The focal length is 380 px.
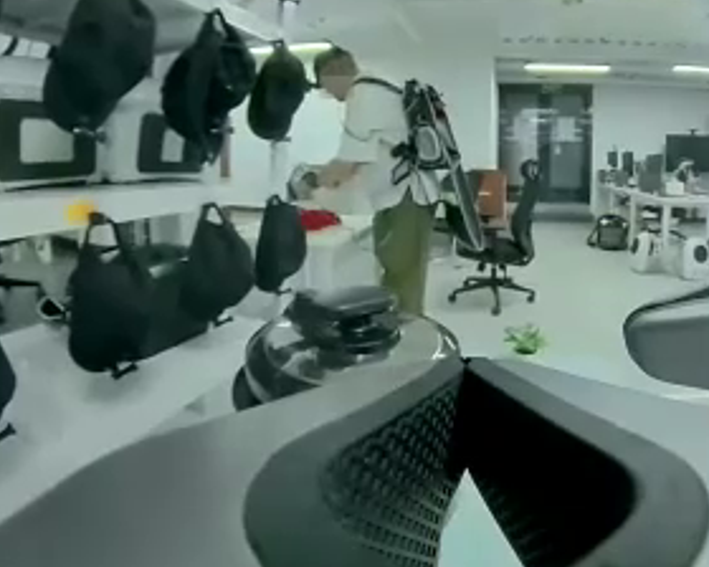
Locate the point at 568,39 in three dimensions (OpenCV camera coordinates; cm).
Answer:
(257.9, -295.6, 355.7)

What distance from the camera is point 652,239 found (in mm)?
3076

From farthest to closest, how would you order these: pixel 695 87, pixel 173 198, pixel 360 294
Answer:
pixel 695 87, pixel 173 198, pixel 360 294

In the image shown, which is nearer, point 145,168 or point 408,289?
point 145,168

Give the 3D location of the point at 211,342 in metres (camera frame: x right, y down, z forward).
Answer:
(-0.384, 0.167, 1.086)

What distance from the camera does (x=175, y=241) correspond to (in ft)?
4.532

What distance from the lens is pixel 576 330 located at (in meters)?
2.332

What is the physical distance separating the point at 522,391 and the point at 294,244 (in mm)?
1007

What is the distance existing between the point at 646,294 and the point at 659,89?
3.008 m

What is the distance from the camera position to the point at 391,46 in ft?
13.821

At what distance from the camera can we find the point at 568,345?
7.122 ft

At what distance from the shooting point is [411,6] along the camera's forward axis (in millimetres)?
3270

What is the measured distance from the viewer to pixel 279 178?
1071 millimetres

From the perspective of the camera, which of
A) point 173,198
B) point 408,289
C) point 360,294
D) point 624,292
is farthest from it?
point 624,292

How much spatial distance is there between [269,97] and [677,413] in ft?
3.363

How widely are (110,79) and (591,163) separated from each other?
5.049 meters

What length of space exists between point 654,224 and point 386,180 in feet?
12.485

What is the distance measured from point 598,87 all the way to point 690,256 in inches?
98.84

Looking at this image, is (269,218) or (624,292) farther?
(624,292)

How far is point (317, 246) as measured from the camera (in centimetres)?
161.5

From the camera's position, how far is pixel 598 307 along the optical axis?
2.586 m

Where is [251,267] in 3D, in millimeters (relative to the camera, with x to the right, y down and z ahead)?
(-226, -32, 883)

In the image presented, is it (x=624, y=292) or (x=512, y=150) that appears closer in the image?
(x=624, y=292)
